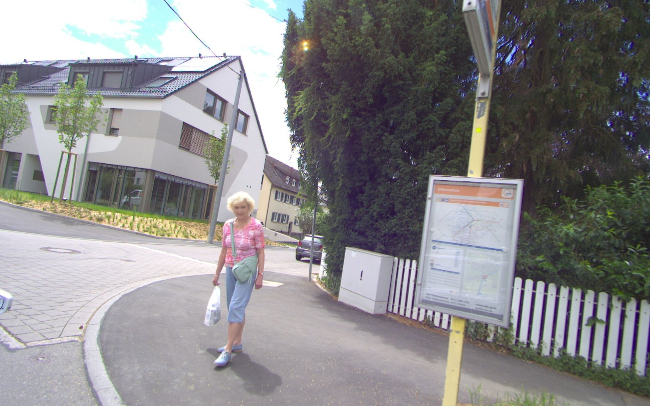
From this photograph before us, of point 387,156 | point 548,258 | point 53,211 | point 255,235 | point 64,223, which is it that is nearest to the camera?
point 255,235

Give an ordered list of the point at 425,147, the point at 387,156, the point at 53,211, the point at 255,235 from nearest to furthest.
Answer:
the point at 255,235
the point at 425,147
the point at 387,156
the point at 53,211

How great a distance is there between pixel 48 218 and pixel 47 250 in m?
7.62

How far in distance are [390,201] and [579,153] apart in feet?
14.3

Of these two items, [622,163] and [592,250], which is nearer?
[592,250]

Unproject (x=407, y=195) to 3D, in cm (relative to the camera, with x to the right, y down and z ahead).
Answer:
(149, -30, 611)

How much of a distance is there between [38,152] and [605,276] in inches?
1236

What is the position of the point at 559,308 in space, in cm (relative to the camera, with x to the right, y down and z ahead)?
(365, 145, 524)

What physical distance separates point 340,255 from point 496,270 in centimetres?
586

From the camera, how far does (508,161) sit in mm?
6464

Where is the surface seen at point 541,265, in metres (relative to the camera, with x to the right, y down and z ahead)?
(3.13, 0.75, 4.87)

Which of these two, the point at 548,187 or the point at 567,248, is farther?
the point at 548,187

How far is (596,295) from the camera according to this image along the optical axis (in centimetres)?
451

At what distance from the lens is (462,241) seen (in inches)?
88.5

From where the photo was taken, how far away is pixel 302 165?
855 centimetres

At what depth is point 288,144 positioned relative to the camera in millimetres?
8375

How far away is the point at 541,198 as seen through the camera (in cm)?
655

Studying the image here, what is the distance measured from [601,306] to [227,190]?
25.8 meters

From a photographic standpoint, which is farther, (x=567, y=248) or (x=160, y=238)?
(x=160, y=238)

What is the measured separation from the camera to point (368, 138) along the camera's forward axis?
651 cm

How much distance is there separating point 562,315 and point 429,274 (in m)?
2.19

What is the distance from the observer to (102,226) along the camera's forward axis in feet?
48.2

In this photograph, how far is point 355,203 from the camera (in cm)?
772
